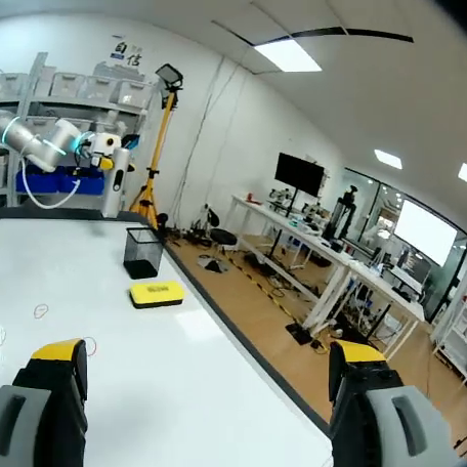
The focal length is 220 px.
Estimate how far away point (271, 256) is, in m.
2.988
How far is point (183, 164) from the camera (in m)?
2.559
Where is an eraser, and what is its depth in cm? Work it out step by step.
Location: (157, 293)
Edges: (129, 296), (185, 292)
Span in the image = sqrt((185 - 129)^2 + (296 - 292)^2) = 56 px
Physical span ≈ 11.5 cm
Distance = focal length * physical span / span in the image = 220 * 11.5 / 56 = 45.2 cm
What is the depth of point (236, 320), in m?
1.678
